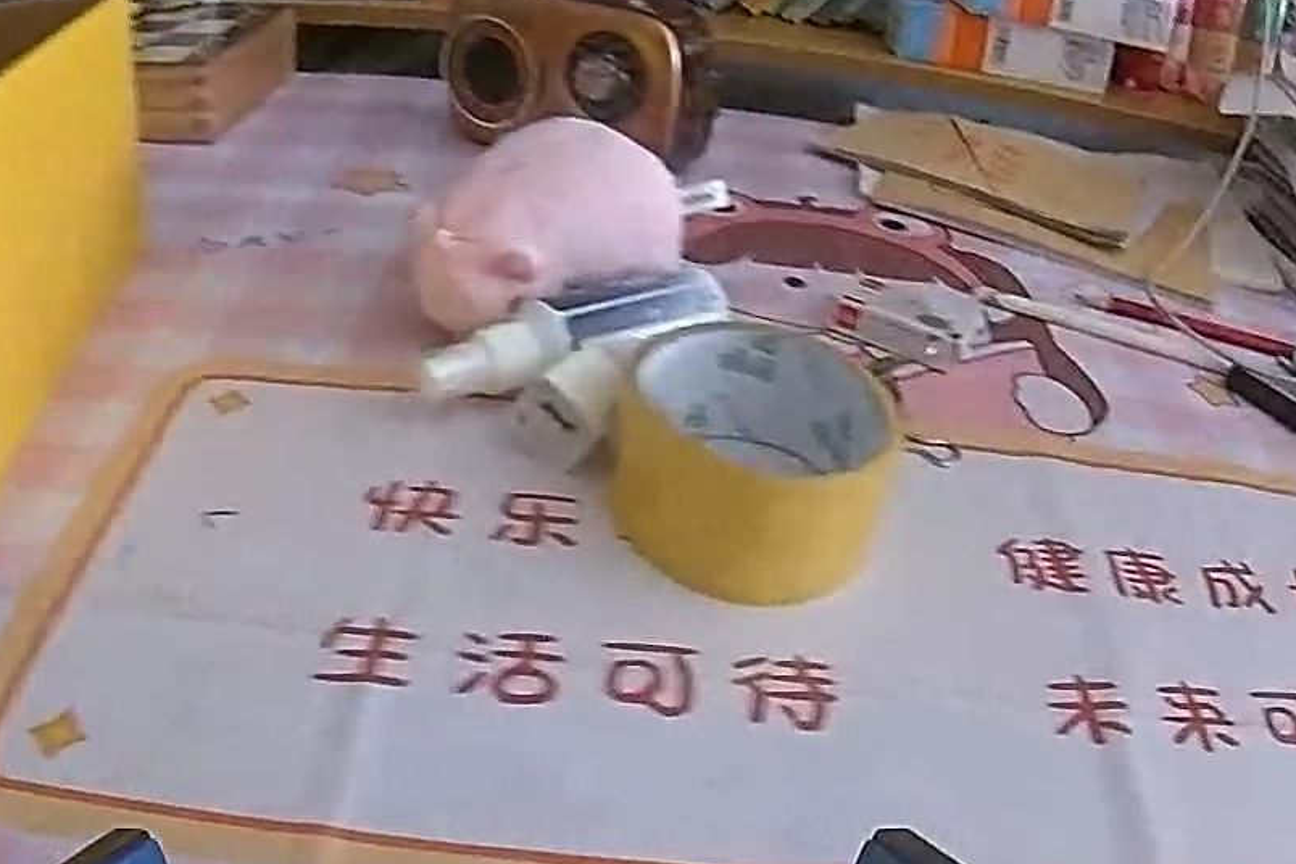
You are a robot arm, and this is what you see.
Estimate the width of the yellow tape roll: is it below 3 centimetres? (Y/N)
N
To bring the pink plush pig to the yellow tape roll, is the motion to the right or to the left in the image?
Right
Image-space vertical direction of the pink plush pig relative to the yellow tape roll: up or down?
Up
